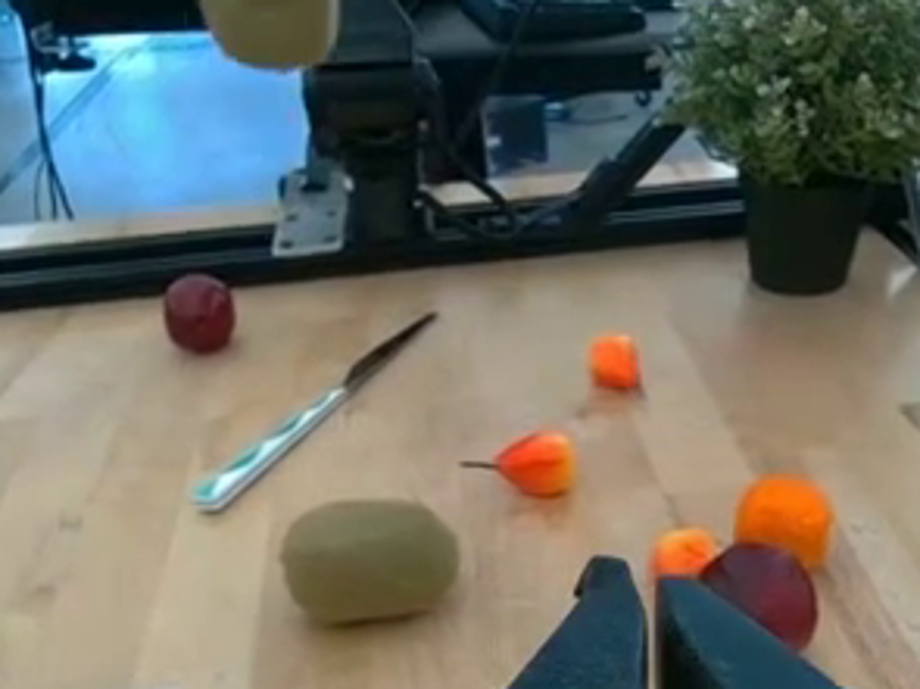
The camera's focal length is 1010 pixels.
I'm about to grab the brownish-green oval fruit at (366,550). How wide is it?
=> 0.047 m
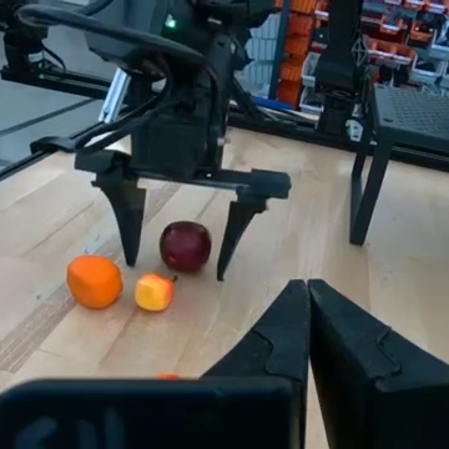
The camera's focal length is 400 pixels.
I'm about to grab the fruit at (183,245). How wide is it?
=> 0.042 m
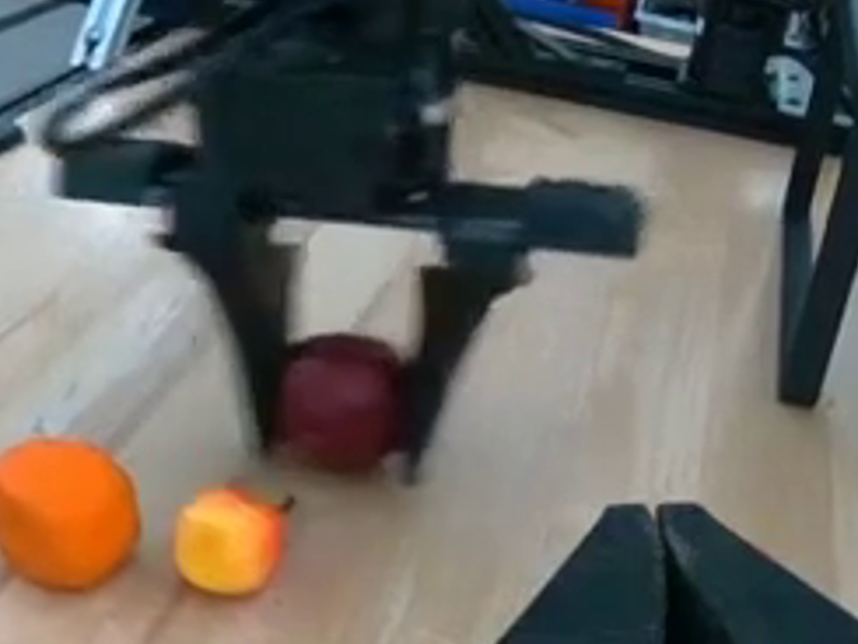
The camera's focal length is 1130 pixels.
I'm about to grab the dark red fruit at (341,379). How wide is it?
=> 0.040 m
